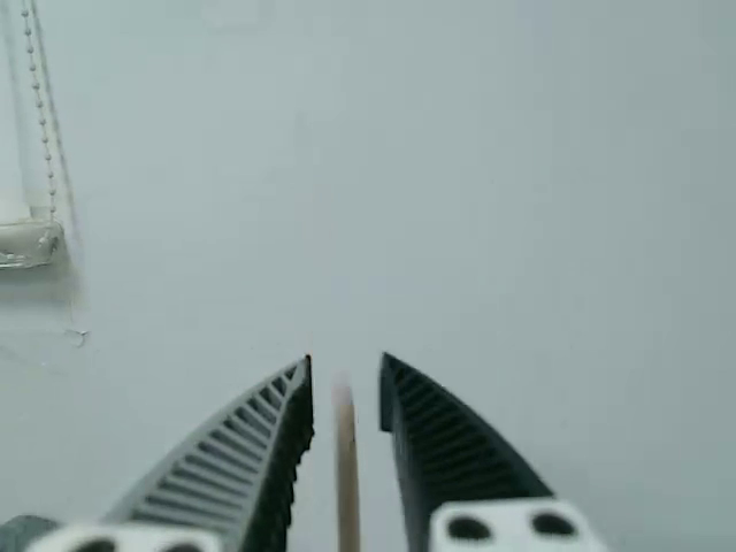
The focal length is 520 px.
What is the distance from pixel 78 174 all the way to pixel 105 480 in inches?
8.93

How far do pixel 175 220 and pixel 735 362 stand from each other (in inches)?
14.74

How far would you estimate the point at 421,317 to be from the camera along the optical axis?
35.0 cm

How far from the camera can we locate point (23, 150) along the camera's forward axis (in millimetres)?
360

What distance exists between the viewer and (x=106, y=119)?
35.1 cm

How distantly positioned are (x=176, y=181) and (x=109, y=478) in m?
0.23

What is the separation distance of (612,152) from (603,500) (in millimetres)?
232

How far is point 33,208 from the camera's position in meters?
0.37

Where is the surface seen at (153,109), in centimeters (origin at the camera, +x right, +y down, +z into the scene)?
(-13.4, -10.6, 34.6)

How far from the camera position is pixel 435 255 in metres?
0.34

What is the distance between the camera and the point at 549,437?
0.36 meters

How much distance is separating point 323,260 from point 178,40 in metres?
0.17

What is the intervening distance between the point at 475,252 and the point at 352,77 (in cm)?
13.5

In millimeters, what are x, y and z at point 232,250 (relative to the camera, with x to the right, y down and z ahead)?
(-84, -14, 356)

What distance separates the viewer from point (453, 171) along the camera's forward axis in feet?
1.08

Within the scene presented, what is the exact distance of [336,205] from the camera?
13.48 inches

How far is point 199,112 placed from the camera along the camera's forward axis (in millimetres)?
343

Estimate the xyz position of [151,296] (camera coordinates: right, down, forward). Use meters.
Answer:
(-0.144, 0.018, 0.369)
